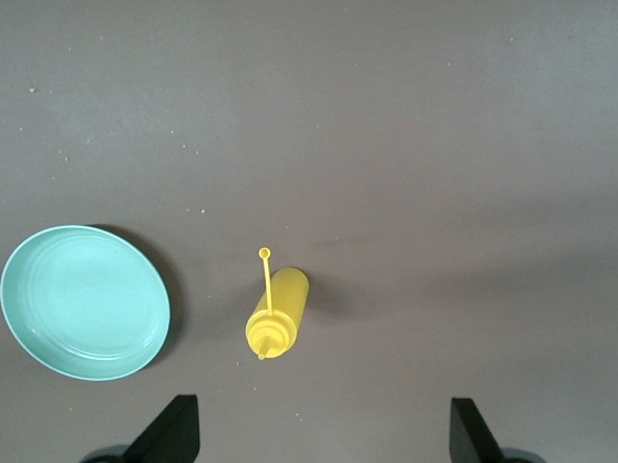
How far ahead of the fingertips is the yellow squeeze bottle at (277, 312), measured along the gripper's pointing direction? Use a full sentence.
The approach-axis offset between the TCP and the yellow squeeze bottle at (277, 312) is 227 millimeters.
Looking at the gripper, is the yellow squeeze bottle at (277, 312) off to its left or its right? Use a full sentence.
Measured against the claw, the yellow squeeze bottle at (277, 312) lies left.
